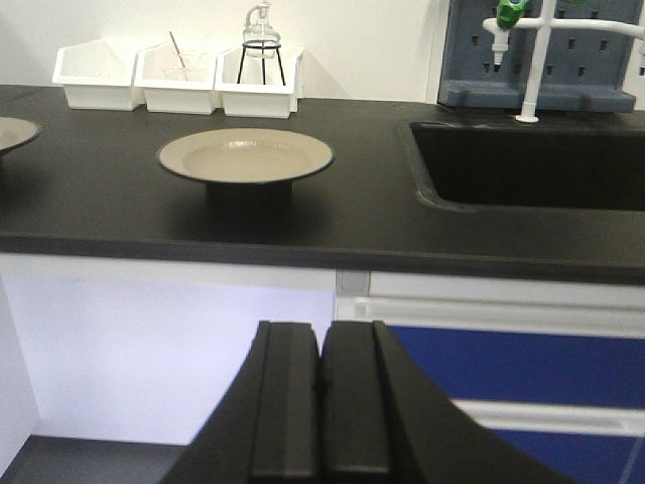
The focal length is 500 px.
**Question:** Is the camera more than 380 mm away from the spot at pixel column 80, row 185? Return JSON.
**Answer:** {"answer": true}

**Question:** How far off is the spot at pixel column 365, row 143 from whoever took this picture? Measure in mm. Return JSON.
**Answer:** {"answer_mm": 869}

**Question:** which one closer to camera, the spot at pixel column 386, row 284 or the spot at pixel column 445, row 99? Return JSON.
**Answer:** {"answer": "spot at pixel column 386, row 284"}

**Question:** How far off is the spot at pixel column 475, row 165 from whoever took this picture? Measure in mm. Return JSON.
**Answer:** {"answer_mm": 1025}

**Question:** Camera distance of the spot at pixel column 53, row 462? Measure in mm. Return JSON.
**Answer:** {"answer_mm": 1163}

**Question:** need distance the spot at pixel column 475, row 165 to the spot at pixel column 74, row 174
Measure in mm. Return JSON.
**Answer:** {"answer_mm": 735}

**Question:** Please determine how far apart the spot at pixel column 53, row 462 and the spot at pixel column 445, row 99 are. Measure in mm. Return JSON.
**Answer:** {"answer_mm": 1212}

